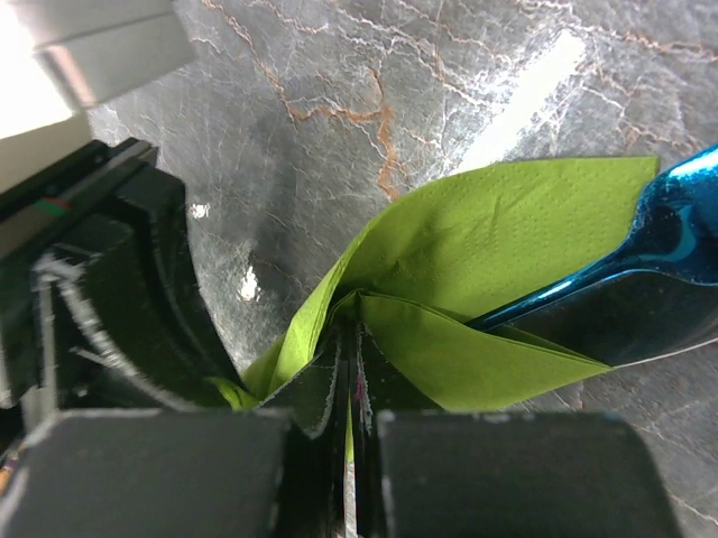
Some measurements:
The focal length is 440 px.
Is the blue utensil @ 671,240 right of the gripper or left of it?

right

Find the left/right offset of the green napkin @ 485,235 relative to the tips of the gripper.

1.4in to the right

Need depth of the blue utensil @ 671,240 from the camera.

3.4in

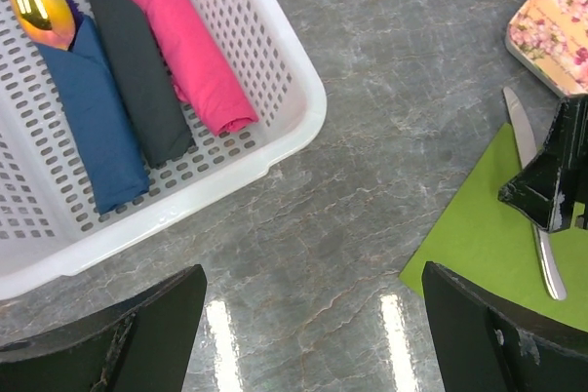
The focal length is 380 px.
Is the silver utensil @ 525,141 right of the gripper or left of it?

right

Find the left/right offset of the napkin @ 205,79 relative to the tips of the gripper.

3.8in to the left

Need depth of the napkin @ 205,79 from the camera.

13.0in

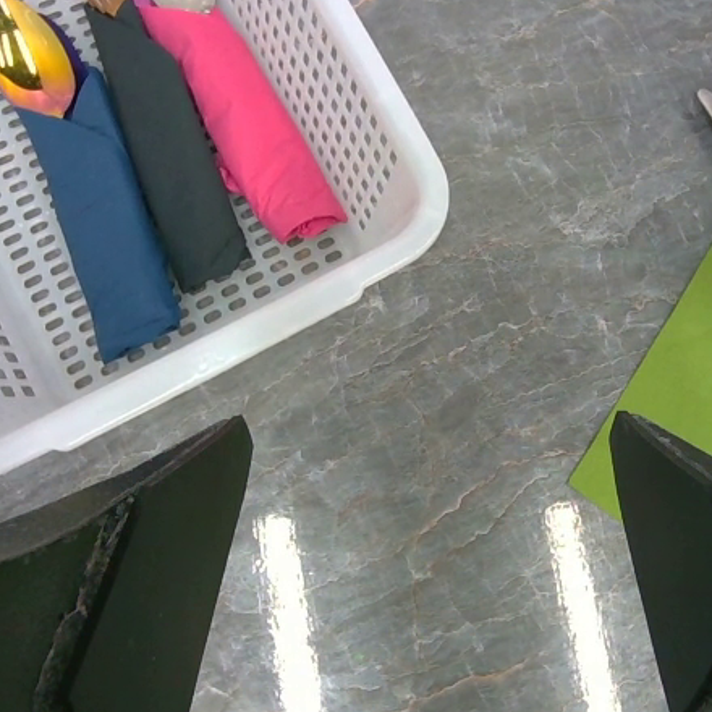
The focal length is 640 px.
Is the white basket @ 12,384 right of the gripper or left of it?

left

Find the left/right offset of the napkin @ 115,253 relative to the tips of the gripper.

6.8in to the left

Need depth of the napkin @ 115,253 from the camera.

13.6in

